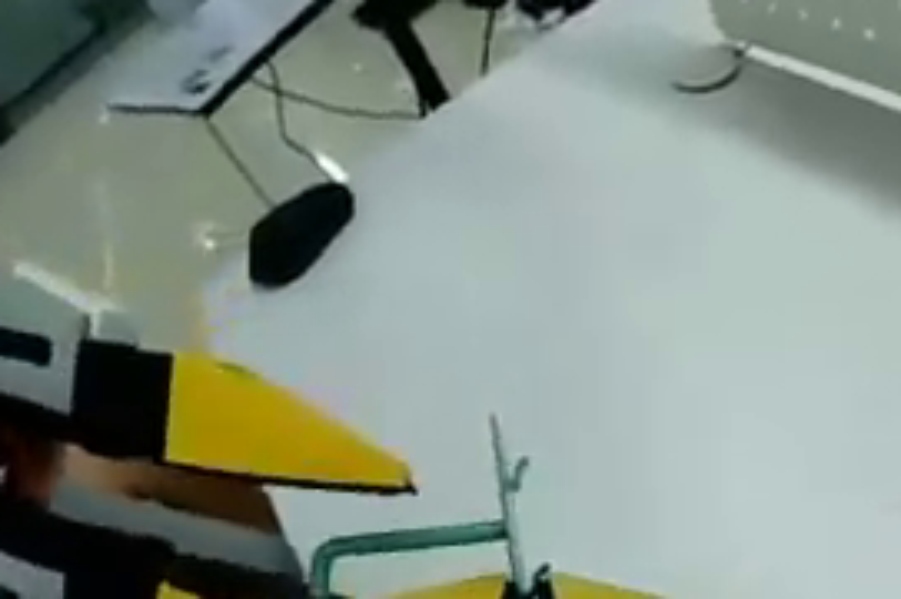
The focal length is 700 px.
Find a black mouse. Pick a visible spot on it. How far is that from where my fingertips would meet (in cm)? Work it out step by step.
Where the fingertips would meet: at (585, 537), depth: about 12.8 cm
Black mouse: at (297, 227), depth: about 49.9 cm
Ahead = object depth - fingertip depth = 49.9 - 12.8 = 37.1 cm
Right of the fingertips: about -18.0 cm
Down from the fingertips: about -7.2 cm
Total distance = sqrt(ahead^2 + right^2 + down^2) = sqrt(37.1^2 + (-18.0)^2 + (-7.2)^2) = 41.9 cm
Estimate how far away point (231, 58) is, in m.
0.625
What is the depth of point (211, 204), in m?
2.559
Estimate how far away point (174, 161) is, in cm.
308.3
